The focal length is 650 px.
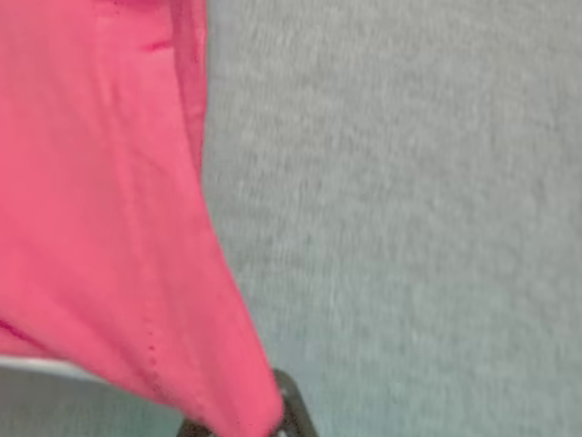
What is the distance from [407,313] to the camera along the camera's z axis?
0.525 ft

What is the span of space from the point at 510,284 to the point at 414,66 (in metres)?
0.069

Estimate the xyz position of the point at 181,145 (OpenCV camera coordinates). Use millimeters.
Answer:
(-25, -16, 152)

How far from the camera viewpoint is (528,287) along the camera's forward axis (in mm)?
173

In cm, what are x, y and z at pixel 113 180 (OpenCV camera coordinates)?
(-3.9, -0.8, 14.4)

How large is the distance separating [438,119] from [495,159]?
0.77 inches

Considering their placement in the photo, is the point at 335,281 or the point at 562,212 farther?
the point at 562,212

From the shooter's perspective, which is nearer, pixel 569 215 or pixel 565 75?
pixel 569 215

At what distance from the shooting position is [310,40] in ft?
0.634

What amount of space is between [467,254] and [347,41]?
7.0 cm

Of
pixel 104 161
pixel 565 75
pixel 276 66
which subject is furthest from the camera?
pixel 565 75

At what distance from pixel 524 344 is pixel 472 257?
1.01 inches

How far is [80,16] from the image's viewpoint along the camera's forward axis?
0.170 m

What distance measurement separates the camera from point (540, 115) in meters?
0.204

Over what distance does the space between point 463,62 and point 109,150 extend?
0.364 ft

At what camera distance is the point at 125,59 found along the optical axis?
0.165 meters

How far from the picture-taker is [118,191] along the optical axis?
14.3 cm

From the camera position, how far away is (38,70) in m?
0.155

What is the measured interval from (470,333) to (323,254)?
41 mm

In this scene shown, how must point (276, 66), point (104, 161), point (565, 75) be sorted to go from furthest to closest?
1. point (565, 75)
2. point (276, 66)
3. point (104, 161)

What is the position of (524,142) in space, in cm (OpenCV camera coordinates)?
(6.6, -2.0, 19.7)

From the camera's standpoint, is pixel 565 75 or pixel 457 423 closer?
pixel 457 423

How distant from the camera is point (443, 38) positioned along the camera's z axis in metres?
0.208
